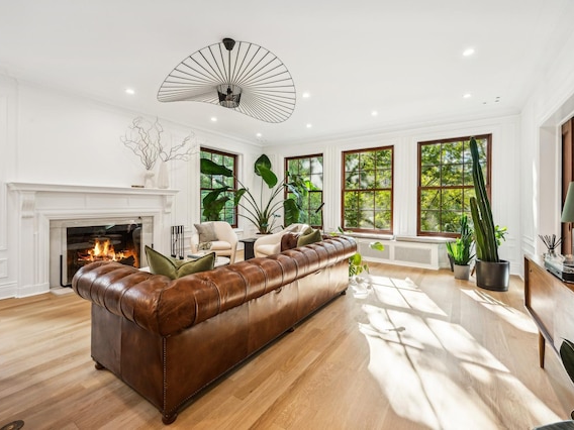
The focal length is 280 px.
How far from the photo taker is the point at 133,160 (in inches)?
188

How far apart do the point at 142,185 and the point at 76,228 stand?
46.2 inches

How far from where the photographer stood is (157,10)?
239cm

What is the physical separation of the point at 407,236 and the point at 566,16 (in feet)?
12.1

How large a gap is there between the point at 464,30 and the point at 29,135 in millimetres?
5121

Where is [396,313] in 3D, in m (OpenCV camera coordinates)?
(1.18, 1.05, 3.02)

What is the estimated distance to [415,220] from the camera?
5.40 m

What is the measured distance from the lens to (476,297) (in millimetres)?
3516

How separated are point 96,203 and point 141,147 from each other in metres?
1.22

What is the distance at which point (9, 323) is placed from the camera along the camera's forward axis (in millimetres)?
2786

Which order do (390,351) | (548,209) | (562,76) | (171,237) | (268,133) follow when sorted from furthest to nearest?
(268,133) → (171,237) → (548,209) → (562,76) → (390,351)

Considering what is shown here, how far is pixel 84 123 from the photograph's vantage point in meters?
4.20

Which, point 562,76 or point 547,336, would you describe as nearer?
point 547,336

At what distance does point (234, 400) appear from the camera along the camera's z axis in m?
1.70

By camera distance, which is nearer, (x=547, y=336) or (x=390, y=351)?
(x=547, y=336)

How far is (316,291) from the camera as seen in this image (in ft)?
9.47

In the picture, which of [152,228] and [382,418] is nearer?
[382,418]

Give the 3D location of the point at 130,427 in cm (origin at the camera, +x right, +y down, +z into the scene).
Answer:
(-81, 111, 150)

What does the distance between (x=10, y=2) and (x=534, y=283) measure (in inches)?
178

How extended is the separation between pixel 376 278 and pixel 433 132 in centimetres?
295

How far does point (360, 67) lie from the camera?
3.27m

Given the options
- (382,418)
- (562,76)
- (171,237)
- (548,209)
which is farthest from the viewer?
(171,237)

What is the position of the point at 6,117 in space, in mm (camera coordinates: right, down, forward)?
(-3414, -1189, 3526)
